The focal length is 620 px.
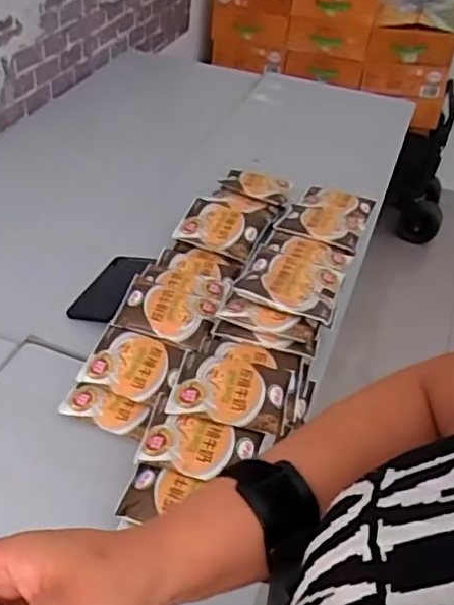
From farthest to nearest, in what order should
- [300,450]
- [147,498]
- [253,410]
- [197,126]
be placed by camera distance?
1. [197,126]
2. [253,410]
3. [147,498]
4. [300,450]

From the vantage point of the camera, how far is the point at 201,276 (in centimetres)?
91.7

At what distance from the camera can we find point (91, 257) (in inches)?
60.09

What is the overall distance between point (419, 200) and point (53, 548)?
2.326m

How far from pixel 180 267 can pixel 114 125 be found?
75.2cm

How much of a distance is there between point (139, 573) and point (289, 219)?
2.647 ft

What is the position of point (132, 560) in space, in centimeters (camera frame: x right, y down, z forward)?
(-4.8, 13.3, 30.5)

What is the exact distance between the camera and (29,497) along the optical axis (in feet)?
2.222

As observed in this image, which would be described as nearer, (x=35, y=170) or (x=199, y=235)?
(x=199, y=235)

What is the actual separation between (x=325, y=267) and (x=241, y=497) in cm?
62.1

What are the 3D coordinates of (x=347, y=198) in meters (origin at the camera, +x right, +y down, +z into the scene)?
(0.217, -0.188, 1.179)

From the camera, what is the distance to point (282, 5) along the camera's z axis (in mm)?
2205

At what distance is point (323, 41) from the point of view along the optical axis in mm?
2141

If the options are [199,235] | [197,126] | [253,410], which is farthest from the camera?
[197,126]

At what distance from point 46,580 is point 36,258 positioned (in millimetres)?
1235

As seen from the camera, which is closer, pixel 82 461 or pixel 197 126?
pixel 82 461

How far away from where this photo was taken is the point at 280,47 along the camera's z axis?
2344 millimetres

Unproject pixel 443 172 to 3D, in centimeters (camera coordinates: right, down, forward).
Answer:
(80.0, -47.9, 246.3)

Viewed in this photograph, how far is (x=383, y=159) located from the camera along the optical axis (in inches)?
63.25

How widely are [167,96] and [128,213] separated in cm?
30.0

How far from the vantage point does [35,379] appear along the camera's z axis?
0.784 metres

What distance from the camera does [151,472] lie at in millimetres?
650

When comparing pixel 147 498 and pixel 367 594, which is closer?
pixel 367 594
